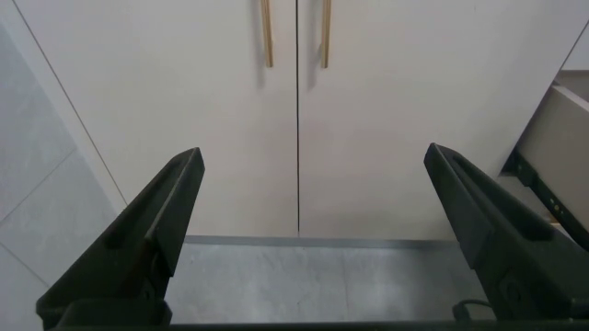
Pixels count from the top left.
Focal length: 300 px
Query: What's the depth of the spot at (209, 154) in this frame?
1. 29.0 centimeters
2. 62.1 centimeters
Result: 2. 62.1 centimeters
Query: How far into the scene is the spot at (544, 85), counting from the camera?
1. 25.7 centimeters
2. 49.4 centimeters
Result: 2. 49.4 centimeters
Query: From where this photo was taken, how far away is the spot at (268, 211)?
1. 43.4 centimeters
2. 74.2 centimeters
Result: 2. 74.2 centimeters
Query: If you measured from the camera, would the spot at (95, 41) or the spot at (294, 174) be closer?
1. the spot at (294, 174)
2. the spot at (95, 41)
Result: 2. the spot at (95, 41)
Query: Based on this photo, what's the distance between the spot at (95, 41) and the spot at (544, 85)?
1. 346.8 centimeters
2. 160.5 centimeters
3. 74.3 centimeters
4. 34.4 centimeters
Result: 3. 74.3 centimeters
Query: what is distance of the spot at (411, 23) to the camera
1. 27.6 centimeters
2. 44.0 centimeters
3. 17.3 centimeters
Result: 2. 44.0 centimeters
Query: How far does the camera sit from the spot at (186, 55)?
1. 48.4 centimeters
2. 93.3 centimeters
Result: 1. 48.4 centimeters
